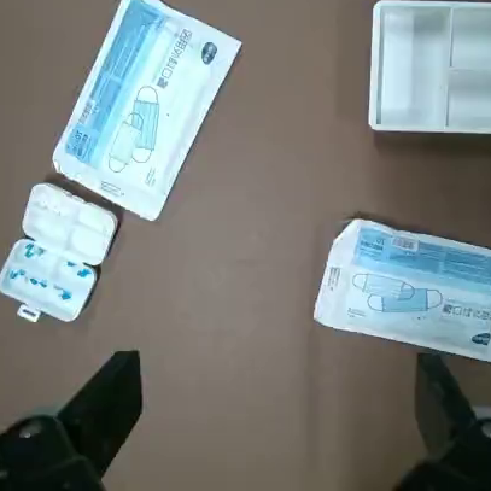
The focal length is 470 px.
Which would need the smaller protective sleeve, the lid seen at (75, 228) or the blue-white printed pack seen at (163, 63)?
the lid
Sweeping your gaze up the frame from its lower edge, which would you notice first, the lid or the blue-white printed pack?
the lid
Does a band rising from the image's bottom edge touch the blue-white printed pack before it touches the lid?
no
If a visual-servo error is the lid's pixel position minus the blue-white printed pack's, does the x part of that error point right or left?
left
In a horizontally flipped copy of this image, which side of the lid would the blue-white printed pack be on, right or left?
left
If you could just squeeze the lid through an opening, would the blue-white printed pack make it through that same opening?
no
